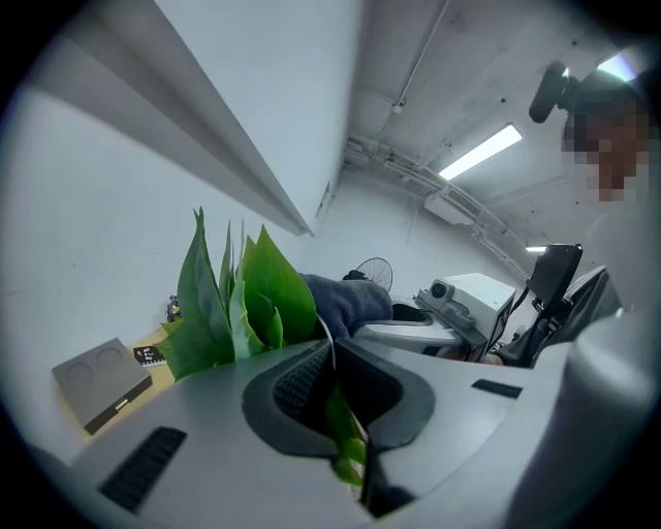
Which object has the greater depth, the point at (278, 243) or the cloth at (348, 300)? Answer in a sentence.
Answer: Of the point at (278, 243) and the cloth at (348, 300), the camera is farther from the point at (278, 243).
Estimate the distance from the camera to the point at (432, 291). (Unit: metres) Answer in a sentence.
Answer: From the lens, the point at (432, 291) is about 0.167 m away.
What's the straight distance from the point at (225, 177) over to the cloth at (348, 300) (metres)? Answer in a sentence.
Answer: The estimated distance from the cloth at (348, 300) to the point at (225, 177) is 0.741 m.
